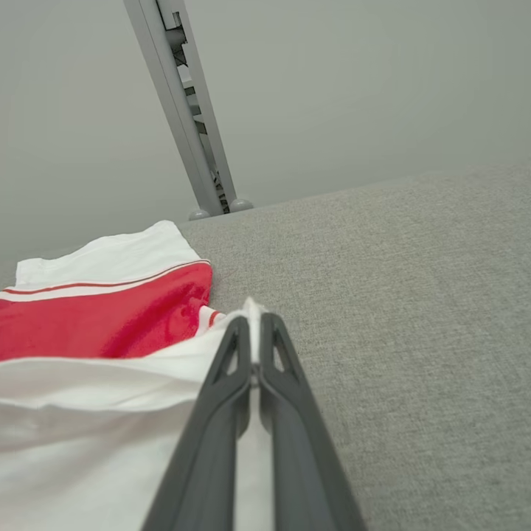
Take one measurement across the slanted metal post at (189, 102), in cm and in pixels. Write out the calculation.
Actual size ≈ 6.8 cm
Opposite edges: (163, 111), (209, 96)
Apparent size = √((209 - 163)² + (111 - 96)²) = 48 px
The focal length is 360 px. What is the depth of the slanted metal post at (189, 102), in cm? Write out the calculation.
Distance = focal length × actual size / apparent size = 360 × 6.8 / 48 = 51.0 cm
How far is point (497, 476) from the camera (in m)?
0.121
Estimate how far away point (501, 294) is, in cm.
17.9
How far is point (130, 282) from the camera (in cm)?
25.1
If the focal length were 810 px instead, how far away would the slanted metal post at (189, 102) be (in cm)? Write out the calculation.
Distance = focal length × actual size / apparent size = 810 × 6.8 / 48 = 114.8 cm
